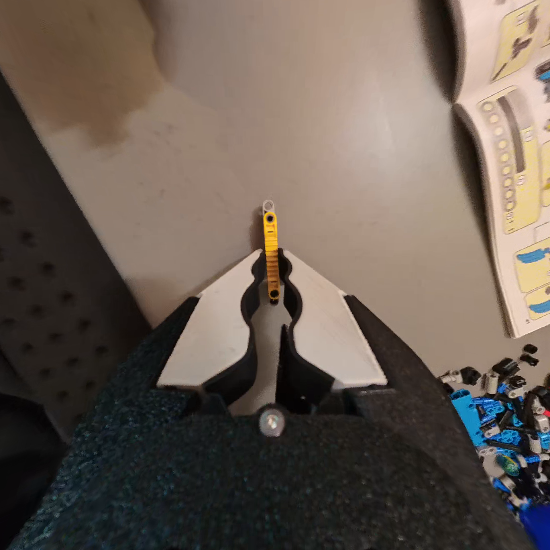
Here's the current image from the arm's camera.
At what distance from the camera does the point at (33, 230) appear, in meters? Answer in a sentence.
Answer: Seen from the camera, the point at (33, 230) lies at a depth of 0.142 meters.
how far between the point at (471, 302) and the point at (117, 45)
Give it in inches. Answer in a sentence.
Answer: From the point at (471, 302) to the point at (117, 45) it is 11.8 inches.
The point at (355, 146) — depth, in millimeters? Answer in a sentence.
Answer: The point at (355, 146) has a depth from the camera of 154 millimeters.
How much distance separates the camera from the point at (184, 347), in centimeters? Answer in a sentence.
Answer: The distance from the camera to the point at (184, 347) is 7.4 centimeters.
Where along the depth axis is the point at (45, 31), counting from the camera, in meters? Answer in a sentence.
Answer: The distance from the camera to the point at (45, 31) is 0.134 meters.
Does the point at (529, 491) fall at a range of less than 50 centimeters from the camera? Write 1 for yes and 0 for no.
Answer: 1
